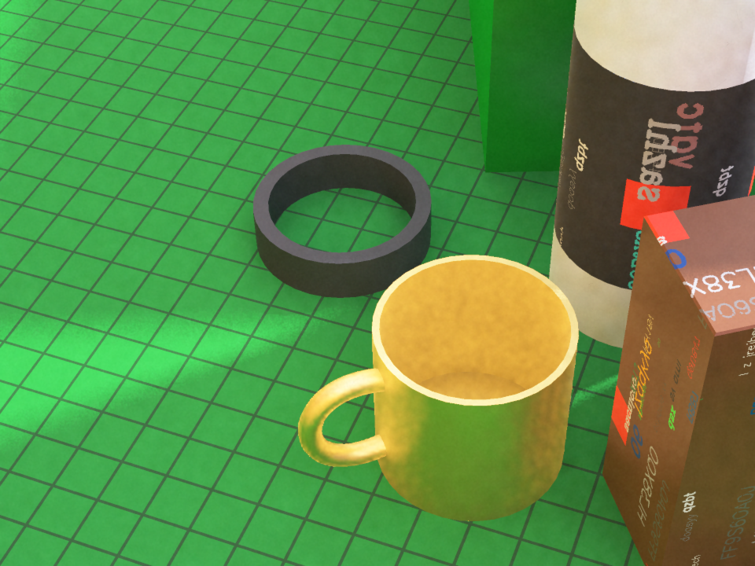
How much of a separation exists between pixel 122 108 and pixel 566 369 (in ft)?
1.193

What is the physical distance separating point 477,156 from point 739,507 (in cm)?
29.1

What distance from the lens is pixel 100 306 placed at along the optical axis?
2.252 ft

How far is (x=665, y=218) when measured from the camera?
49.5 centimetres

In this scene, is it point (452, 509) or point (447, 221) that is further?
point (447, 221)

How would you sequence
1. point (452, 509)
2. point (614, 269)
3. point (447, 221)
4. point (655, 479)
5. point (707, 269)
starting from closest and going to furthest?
point (707, 269)
point (655, 479)
point (452, 509)
point (614, 269)
point (447, 221)

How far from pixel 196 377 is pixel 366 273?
0.098 metres

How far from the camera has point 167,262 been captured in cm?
70.7

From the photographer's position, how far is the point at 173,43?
0.845 m

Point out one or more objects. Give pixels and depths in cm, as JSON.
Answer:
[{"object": "mug", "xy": [465, 355], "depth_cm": 63.8}]

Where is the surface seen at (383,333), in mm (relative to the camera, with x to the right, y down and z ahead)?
(3, 22, 584)

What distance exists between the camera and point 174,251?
713 mm

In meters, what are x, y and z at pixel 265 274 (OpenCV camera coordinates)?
(-0.057, -0.004, 0.700)

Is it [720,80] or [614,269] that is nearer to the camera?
[720,80]

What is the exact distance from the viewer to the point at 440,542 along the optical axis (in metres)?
0.583

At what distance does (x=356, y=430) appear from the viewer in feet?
2.058

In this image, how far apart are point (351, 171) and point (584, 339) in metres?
0.162

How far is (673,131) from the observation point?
22.19 inches
